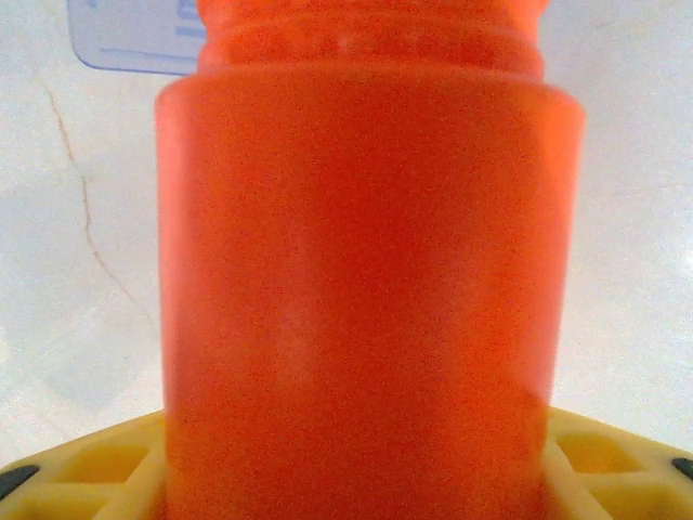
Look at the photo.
What depth does the camera see the smooth translucent orange pill bottle seen at (368, 271) at? I need it in millimeters. Tell me briefly. -> About 50 mm from the camera.
Which sits further from the lens, the spot at (654, 204) or the spot at (65, 168)? Tell me briefly. -> It's the spot at (65, 168).
The spot at (403, 289) is how far from the camera? I need it in millimeters. Tell me briefly. -> 50 mm from the camera.
i need the depth for the spot at (626, 389)
I need it in millimeters. Tell me briefly. -> About 129 mm.
